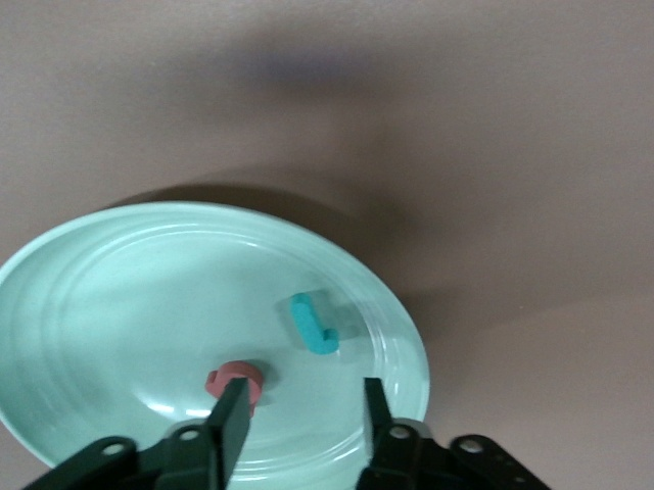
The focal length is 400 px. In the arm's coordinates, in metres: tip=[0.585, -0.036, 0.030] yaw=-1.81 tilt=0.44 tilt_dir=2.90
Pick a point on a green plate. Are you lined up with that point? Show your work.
Green plate: at (128, 301)
Going straight down, the gripper lands at: (308, 347)
Error right in the image ≈ -0.080 m
Error up in the image ≈ 0.029 m
Image right, in the arm's axes = (cos(yaw), sin(yaw)) = (cos(-1.81), sin(-1.81)) = (-0.237, -0.972)
Image up, in the arm's axes = (-sin(yaw), cos(yaw)) = (0.972, -0.237)
Move = error right × image right + error up × image up = -0.080 × (-0.237, -0.972) + 0.029 × (0.972, -0.237) = (0.047, 0.071) m
Target = tip + move = (0.585, -0.036) + (0.047, 0.071) = (0.632, 0.035) m
Distance to move = √(0.047² + 0.071²) = 0.085 m
Lined up (within 0.02 m)? 0.085 ≥ 0.02, so no
